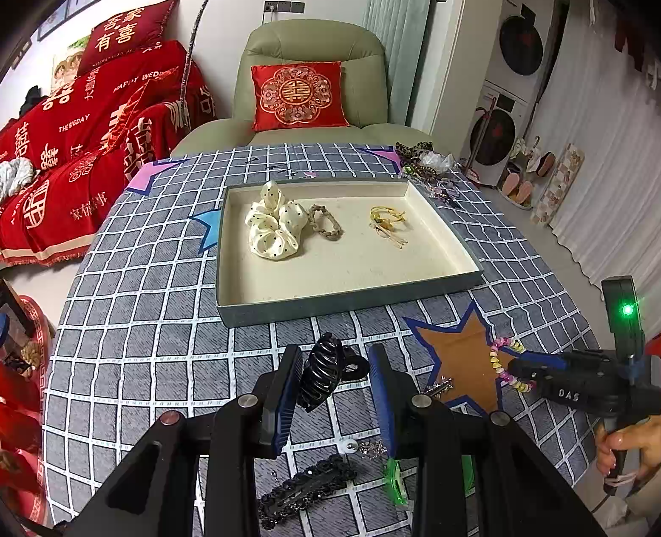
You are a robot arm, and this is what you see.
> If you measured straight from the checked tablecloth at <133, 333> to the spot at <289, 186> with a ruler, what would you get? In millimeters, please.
Around 282 mm, point to point.
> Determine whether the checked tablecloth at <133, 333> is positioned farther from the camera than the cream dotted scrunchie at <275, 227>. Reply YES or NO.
NO.
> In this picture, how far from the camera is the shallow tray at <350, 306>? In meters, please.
About 0.247 m from the camera.
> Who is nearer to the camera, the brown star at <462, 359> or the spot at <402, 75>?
Pretty sure it's the brown star at <462, 359>.
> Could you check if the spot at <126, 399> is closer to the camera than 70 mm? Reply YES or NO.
NO.
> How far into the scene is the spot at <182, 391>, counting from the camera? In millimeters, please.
It's about 180 mm away.
